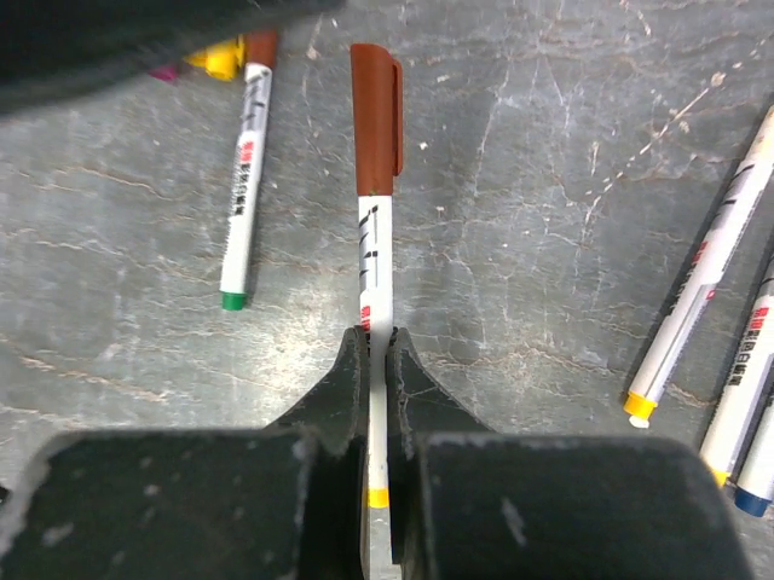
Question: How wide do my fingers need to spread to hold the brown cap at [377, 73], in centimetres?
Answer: 1.4 cm.

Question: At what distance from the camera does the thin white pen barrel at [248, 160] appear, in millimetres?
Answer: 189 mm.

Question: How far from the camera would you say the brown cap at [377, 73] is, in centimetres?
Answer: 13.1 cm.

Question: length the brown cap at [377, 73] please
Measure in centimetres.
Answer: 4.0 cm.

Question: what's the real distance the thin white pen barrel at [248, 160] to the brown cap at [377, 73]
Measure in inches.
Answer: 3.1 in.

